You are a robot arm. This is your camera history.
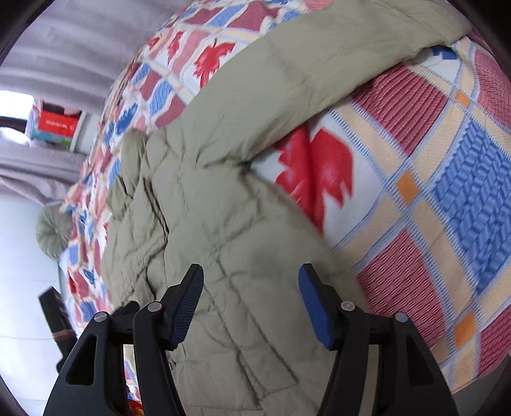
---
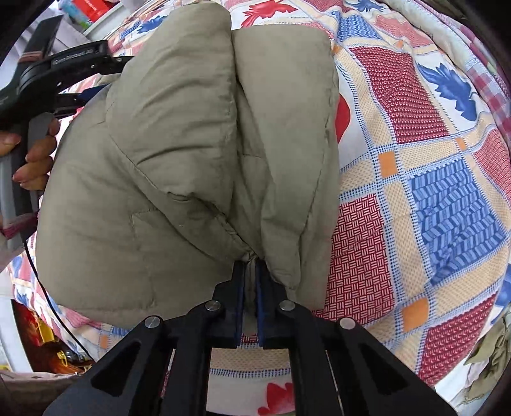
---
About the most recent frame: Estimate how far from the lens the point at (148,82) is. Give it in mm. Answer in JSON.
{"answer_mm": 85}
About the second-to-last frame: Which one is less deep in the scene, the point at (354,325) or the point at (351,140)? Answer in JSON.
{"answer": "point at (354,325)"}
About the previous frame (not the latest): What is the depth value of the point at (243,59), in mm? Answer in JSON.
{"answer_mm": 187}
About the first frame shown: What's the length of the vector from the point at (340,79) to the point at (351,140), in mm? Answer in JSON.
{"answer_mm": 55}
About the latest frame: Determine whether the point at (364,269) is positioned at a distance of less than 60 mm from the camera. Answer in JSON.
{"answer": false}
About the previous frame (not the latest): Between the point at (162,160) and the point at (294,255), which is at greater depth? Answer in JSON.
{"answer": "point at (162,160)"}
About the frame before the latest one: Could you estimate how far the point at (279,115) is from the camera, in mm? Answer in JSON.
{"answer_mm": 151}
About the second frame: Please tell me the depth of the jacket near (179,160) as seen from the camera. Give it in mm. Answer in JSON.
{"answer_mm": 93}
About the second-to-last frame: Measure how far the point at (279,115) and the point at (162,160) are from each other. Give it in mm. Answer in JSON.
{"answer_mm": 224}
